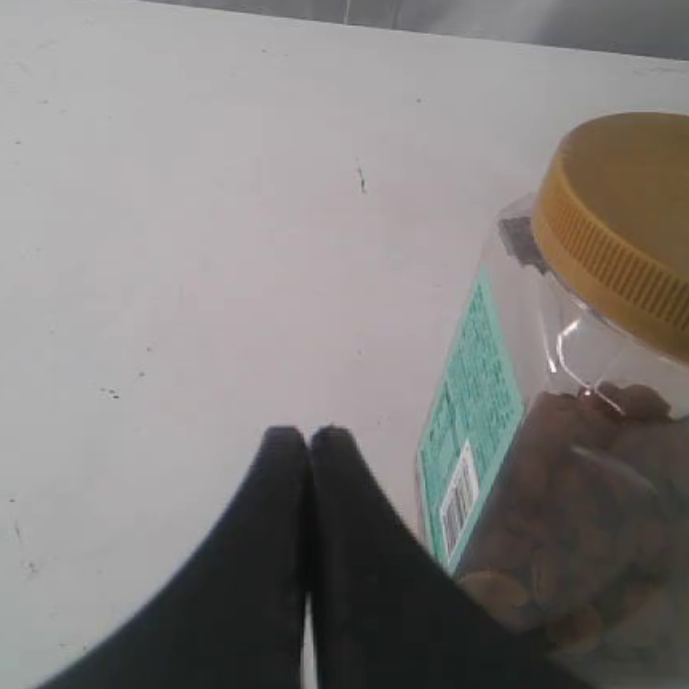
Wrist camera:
### Which horizontal and vertical shift centers the end effector on the lid located at <672, 221>? A rough figure will do.
right by 84 millimetres / up by 20 millimetres

### how far till the fingertips are even with the jar located at <614, 453>
A rough figure will do.
60 millimetres

### Tell me the distance from the camera to the lid located at <672, 221>. A rough figure will do.
181 millimetres

### sideways move needed to align with the jar located at <614, 453>? A rough figure will do.
right by 73 millimetres

